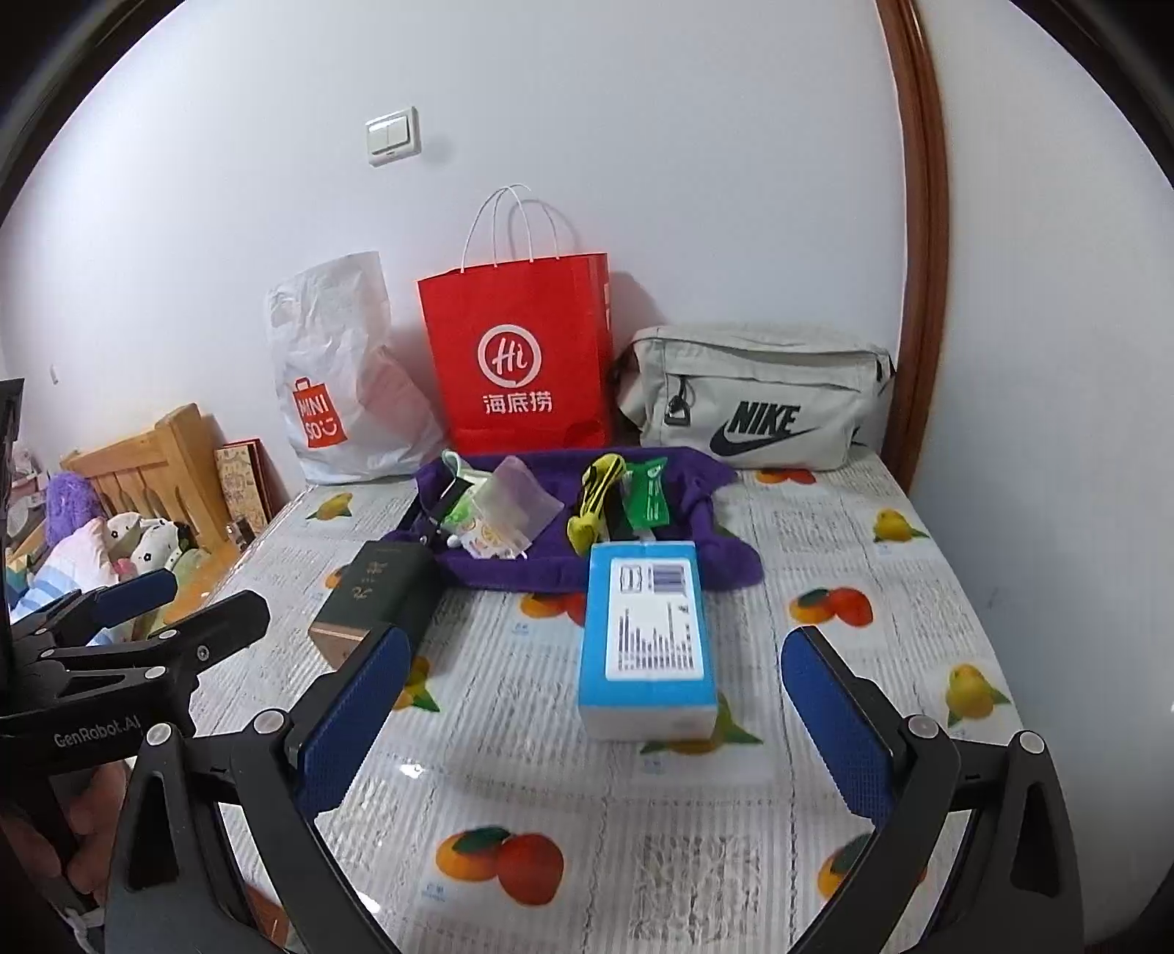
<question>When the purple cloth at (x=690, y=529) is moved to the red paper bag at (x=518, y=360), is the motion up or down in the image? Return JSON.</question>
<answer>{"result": "up"}</answer>
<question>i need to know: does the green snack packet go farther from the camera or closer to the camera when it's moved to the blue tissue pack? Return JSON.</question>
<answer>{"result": "closer"}</answer>
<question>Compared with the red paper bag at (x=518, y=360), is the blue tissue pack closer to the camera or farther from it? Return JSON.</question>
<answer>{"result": "closer"}</answer>
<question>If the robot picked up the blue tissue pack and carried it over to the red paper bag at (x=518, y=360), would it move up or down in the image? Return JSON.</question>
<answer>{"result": "up"}</answer>
